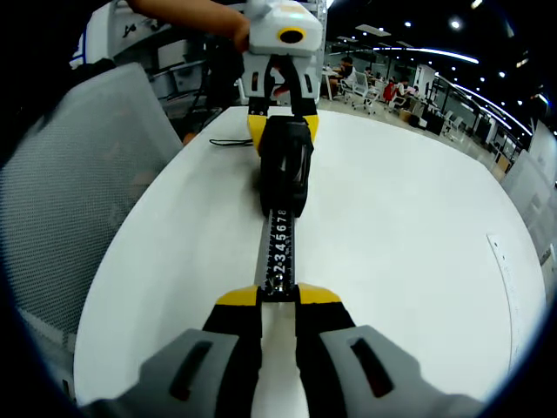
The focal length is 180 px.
Question: Does this frame include the blade? Format: JSON
Answer: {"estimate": true}

Question: How much further from the camera does the point at (389, 161) appear to be than the point at (293, 281)? Use cm. Format: JSON
Answer: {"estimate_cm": 16.5}

Question: hey which is further back, the point at (392, 104) or the point at (300, 228)
Format: JSON
Answer: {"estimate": "point at (392, 104)"}

